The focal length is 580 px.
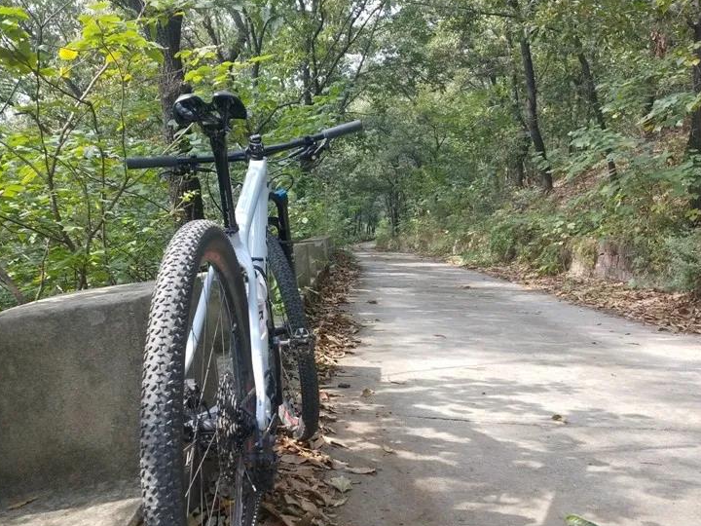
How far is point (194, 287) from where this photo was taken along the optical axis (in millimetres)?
1525

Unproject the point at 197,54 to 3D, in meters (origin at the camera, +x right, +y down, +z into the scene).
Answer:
(-1.09, -1.48, 4.13)

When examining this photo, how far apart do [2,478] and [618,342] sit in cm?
543

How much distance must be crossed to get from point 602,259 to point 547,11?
456cm

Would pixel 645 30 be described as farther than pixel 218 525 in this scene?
Yes

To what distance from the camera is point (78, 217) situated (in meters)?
3.59

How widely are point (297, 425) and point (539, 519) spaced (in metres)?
1.19

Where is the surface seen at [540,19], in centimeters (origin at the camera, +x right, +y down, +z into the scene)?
(348, -445, 1113)

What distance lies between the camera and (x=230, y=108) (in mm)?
2081

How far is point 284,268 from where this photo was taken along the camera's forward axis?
122 inches

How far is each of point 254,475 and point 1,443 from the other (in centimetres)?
91

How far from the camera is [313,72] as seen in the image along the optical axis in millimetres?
19847

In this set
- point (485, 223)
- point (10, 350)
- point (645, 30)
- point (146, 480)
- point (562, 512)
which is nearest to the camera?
point (146, 480)

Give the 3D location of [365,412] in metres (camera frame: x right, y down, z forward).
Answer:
(0.10, 1.00, 3.86)

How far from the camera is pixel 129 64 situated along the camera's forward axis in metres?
3.44

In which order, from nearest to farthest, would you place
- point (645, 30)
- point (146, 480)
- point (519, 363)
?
point (146, 480) → point (519, 363) → point (645, 30)

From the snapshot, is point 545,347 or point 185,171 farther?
point 545,347

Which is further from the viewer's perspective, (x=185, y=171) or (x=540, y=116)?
(x=540, y=116)

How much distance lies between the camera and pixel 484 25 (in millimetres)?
18230

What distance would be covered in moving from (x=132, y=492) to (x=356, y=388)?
258 centimetres

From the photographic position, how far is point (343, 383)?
4465 millimetres

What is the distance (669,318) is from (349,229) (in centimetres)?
2670

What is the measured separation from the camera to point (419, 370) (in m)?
4.86
